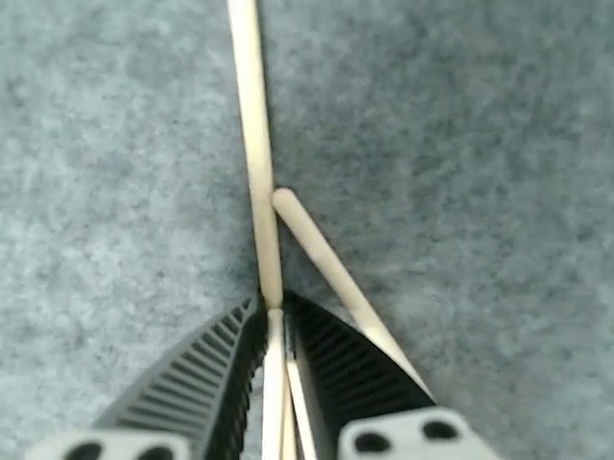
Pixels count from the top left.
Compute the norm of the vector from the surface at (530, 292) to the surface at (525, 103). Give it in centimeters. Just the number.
5
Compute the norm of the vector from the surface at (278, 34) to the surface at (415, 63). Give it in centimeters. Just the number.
3
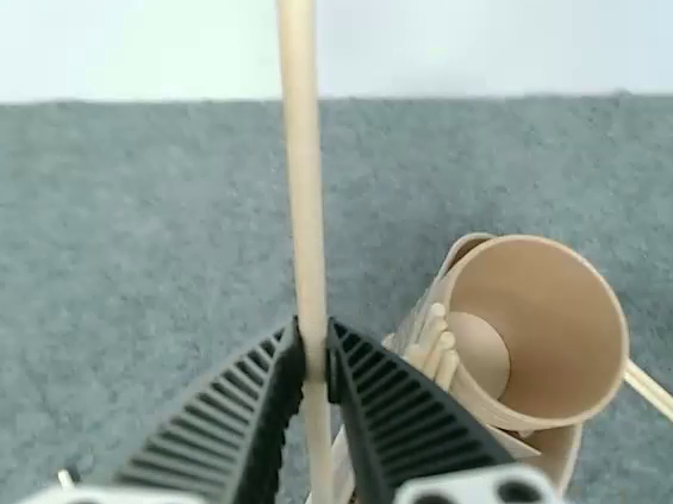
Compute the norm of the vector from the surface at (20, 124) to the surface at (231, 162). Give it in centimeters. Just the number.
14
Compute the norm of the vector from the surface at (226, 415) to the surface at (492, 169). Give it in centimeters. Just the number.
35
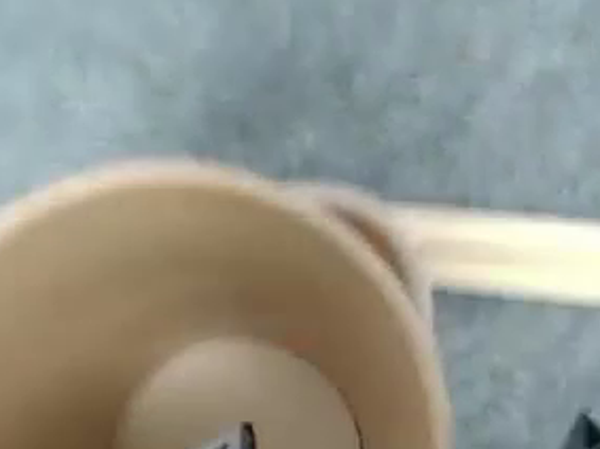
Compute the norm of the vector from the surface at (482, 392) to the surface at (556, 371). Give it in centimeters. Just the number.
2
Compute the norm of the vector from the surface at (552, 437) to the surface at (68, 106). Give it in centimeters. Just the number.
16
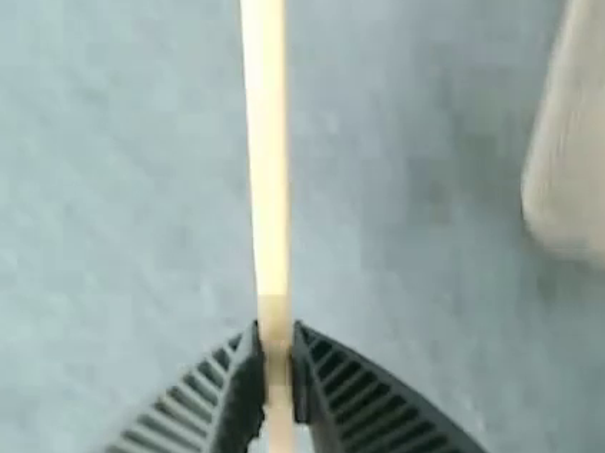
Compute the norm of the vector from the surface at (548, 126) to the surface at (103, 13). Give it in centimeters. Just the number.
18
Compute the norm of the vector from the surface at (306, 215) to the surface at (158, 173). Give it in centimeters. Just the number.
6
